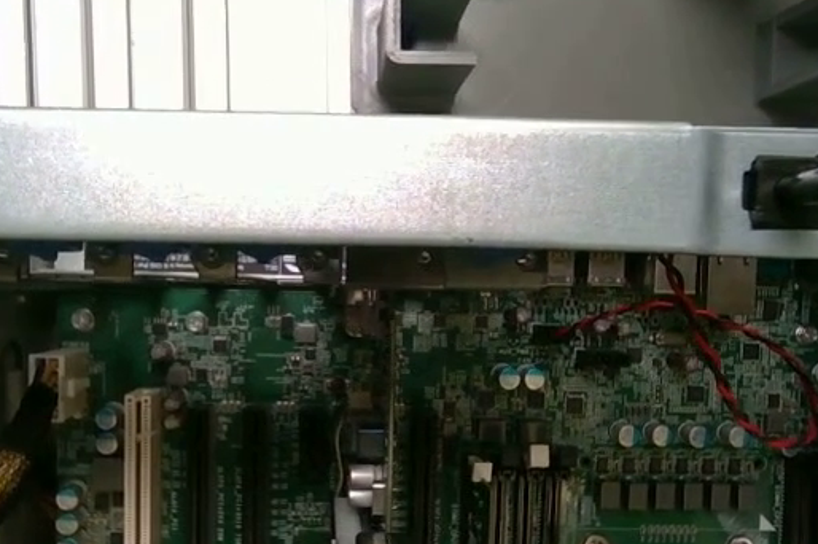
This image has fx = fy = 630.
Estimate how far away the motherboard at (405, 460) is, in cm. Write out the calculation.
Real size ~ 27.4 cm
Edges: (58, 451), (785, 470)
Size in the image = sqrt((785 - 58)**2 + (470 - 451)**2) = 727 px
Depth = focal length * real size / size in the image = 630 * 27.4 / 727 = 23.7 cm
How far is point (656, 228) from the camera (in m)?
0.080
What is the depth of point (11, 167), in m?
0.078
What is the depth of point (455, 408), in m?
0.233
